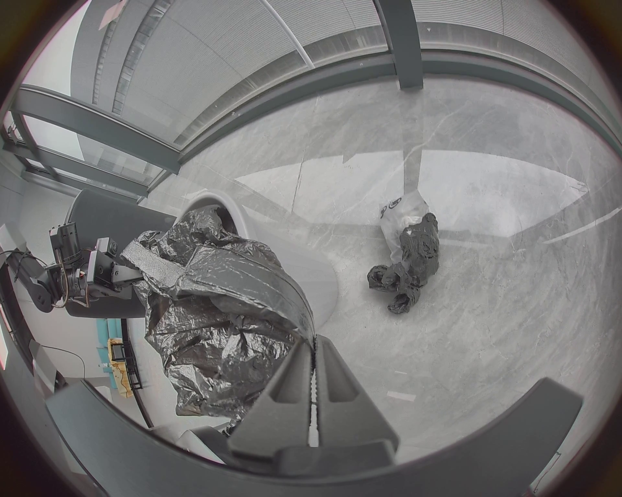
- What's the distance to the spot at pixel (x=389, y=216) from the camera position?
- About 242mm.
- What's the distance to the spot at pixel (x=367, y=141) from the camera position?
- About 334mm.
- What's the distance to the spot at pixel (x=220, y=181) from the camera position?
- About 610mm.
